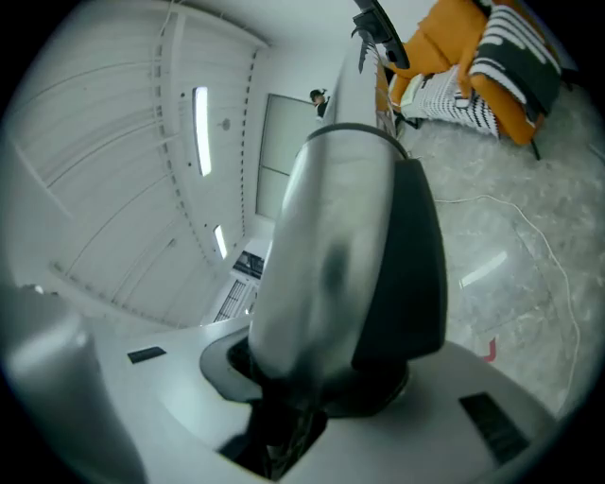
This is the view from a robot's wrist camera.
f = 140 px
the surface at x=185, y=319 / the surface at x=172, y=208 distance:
9.5 feet.
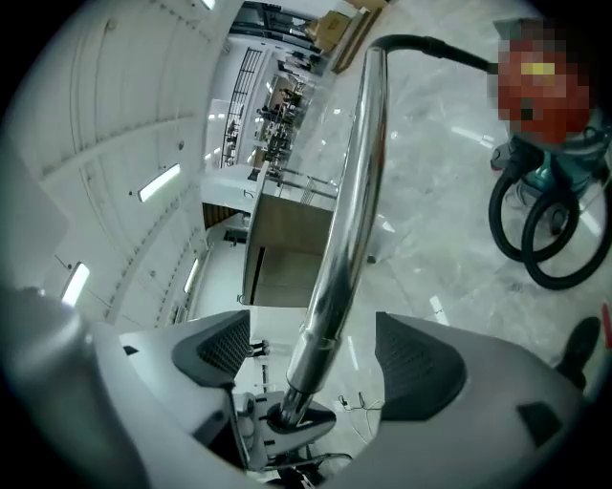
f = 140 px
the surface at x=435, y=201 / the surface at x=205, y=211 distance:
19.7 feet.
